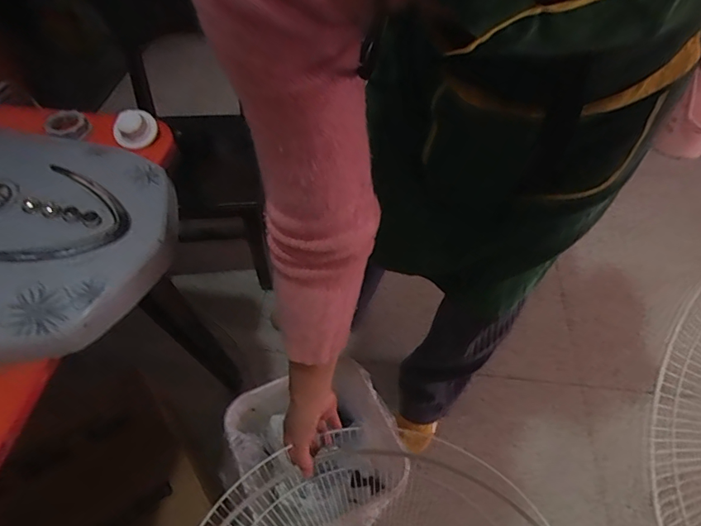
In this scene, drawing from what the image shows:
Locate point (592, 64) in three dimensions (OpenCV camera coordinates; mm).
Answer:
(208, -170, 402)

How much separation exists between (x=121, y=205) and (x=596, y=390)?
3.373ft

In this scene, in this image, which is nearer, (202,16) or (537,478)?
(202,16)

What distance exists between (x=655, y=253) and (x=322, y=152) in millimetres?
1278

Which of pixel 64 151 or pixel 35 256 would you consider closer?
pixel 35 256

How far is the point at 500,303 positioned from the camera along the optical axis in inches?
26.67

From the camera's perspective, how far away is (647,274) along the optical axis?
1227 millimetres

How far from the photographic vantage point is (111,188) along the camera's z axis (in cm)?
45.4

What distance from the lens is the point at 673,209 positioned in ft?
4.722

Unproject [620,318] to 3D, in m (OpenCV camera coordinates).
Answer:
(0.660, 0.136, 1.142)

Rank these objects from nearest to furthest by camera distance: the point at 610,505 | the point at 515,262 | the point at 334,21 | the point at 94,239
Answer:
the point at 334,21 → the point at 94,239 → the point at 515,262 → the point at 610,505

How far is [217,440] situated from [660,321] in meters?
1.039

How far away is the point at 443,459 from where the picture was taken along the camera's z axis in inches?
37.21

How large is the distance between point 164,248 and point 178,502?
437mm

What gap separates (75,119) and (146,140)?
0.311 feet

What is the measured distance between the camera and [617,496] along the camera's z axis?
0.909 m

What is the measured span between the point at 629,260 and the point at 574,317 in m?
0.264

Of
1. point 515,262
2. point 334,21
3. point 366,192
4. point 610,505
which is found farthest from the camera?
point 610,505

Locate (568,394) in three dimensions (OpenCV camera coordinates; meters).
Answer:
(0.484, 0.293, 1.039)

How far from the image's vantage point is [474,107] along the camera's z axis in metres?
0.530

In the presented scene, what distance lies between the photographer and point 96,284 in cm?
39.8

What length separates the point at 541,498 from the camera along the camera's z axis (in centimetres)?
92.0

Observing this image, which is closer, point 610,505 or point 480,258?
point 480,258
